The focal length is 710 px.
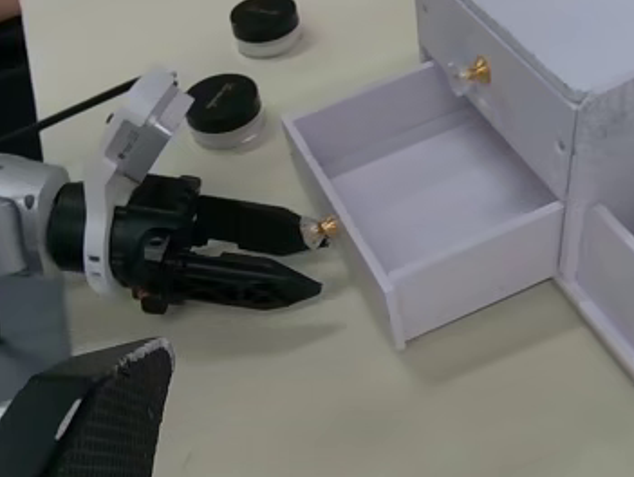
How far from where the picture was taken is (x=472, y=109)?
1.398 feet

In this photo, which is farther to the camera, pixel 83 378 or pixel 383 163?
pixel 383 163

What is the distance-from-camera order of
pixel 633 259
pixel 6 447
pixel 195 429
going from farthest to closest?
pixel 195 429, pixel 633 259, pixel 6 447

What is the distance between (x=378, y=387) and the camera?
0.329m

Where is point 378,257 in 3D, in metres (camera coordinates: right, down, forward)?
(0.032, 0.010, 0.373)

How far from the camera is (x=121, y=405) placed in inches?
3.14

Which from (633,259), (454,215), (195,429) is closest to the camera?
(633,259)

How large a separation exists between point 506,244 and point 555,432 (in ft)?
0.280

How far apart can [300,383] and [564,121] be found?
16.6cm

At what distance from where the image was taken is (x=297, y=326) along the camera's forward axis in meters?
0.361

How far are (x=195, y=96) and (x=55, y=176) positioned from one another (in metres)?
0.141

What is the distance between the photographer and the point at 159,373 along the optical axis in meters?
0.099

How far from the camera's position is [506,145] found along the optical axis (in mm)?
403

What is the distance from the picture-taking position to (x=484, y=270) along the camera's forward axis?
1.065 ft

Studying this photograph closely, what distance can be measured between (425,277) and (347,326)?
2.43 inches

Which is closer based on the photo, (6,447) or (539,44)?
(6,447)

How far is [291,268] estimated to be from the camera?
1.281 ft

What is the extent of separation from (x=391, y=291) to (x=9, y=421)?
0.805 feet

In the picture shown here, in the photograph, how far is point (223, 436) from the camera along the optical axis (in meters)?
0.322

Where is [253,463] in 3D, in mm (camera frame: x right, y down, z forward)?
(-28, 99, 310)

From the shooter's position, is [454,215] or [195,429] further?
[454,215]

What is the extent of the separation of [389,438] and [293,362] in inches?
2.47

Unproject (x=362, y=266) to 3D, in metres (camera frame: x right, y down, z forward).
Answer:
(0.022, 0.013, 0.340)
